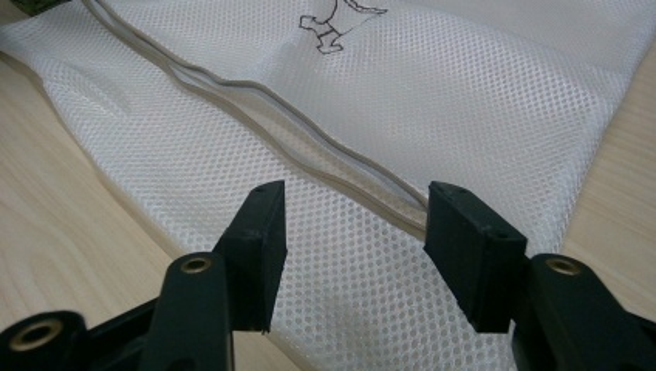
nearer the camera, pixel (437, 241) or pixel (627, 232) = pixel (437, 241)
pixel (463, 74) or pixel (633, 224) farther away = pixel (463, 74)
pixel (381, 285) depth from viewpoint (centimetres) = 15
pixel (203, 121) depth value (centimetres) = 21
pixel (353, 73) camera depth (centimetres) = 24
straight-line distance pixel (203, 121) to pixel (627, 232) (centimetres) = 24
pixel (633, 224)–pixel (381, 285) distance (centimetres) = 14
